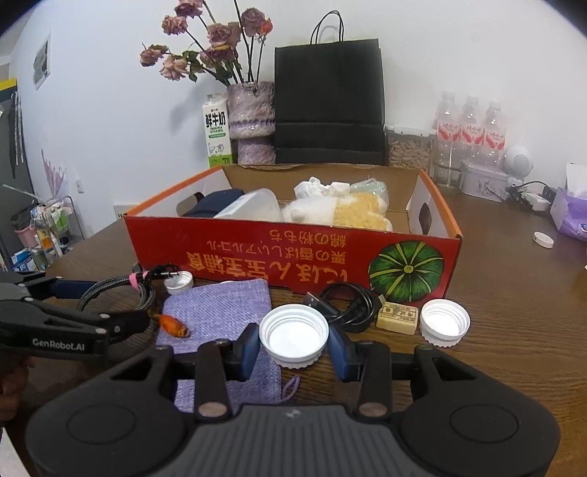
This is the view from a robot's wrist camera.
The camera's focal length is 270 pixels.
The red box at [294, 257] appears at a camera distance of 22 centimetres.
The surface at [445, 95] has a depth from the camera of 48 centimetres.
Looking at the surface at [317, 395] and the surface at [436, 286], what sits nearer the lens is the surface at [317, 395].
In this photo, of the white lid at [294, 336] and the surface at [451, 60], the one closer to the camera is the white lid at [294, 336].
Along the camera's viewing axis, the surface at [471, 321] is 20 centimetres out.
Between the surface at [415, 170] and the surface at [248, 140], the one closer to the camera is the surface at [415, 170].
